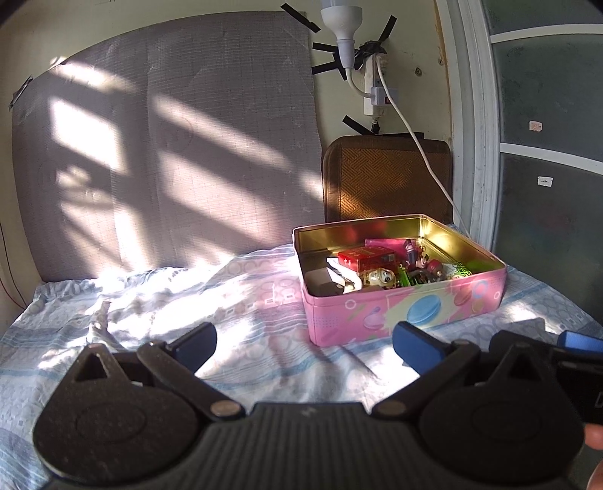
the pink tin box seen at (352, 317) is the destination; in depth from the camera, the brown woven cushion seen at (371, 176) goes closer
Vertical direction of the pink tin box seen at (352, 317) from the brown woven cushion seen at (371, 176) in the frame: down
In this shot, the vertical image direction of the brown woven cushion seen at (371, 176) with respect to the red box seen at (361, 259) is up.
